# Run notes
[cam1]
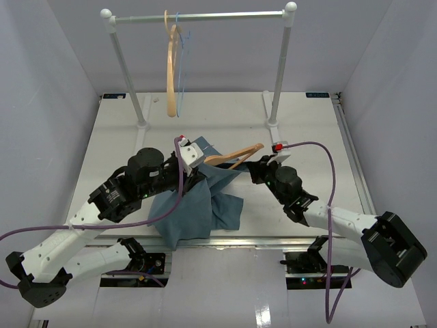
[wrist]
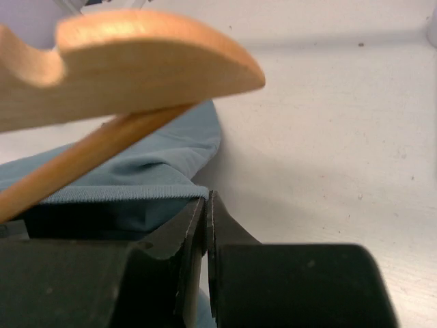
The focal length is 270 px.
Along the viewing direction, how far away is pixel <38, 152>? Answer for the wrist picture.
Approximately 0.487 m.
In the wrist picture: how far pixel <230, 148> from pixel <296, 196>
Approximately 0.103 m.
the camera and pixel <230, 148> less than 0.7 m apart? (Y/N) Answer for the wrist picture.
Y.
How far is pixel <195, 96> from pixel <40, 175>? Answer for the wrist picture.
Approximately 0.059 m.
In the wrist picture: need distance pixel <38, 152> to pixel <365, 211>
Approximately 0.532 m.
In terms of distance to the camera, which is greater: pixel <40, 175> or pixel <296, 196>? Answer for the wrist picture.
Pixel <296, 196>.
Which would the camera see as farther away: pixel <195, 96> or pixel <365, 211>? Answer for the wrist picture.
Pixel <365, 211>.
